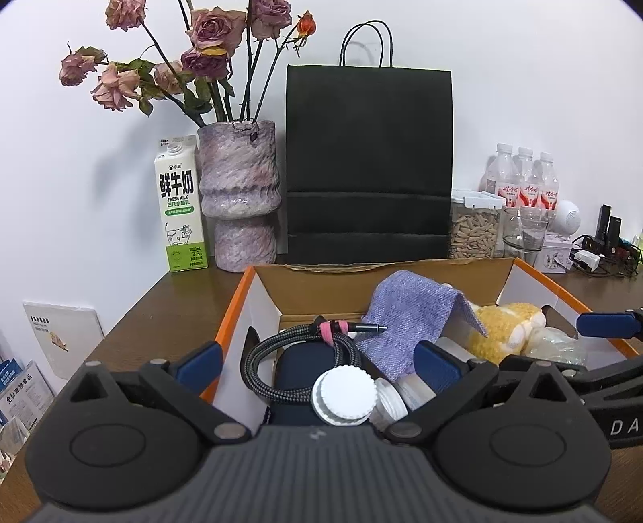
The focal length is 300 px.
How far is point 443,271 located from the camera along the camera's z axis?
325 millimetres

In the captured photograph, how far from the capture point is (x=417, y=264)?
32.3 centimetres

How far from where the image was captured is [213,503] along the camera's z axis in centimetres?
3.7

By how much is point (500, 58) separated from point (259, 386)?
699mm

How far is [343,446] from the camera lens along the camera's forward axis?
0.177ft

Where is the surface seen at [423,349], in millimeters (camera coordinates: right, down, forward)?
(48, 37, 129)

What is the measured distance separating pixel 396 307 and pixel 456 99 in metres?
0.463

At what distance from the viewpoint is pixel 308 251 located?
464 mm

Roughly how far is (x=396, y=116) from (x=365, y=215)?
0.159m

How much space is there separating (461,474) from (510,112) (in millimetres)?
669

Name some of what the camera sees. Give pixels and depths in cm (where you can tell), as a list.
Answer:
- milk carton (179, 208): 45.8 cm
- black paper bag (367, 164): 42.1 cm
- white-lidded jar (344, 396): 16.9 cm
- orange-rimmed cardboard box (237, 305): 24.1 cm
- braided cable (265, 361)

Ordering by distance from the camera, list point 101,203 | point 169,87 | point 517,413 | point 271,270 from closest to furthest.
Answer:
point 517,413, point 271,270, point 169,87, point 101,203

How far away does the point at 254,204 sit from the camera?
1.424 ft

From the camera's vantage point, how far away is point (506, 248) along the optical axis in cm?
45.1

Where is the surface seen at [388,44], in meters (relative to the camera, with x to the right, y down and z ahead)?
(0.129, -0.415, 0.430)

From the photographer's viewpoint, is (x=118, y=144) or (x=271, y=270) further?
(x=118, y=144)

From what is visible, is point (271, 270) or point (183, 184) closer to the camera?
point (271, 270)

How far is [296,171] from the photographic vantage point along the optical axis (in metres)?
0.425
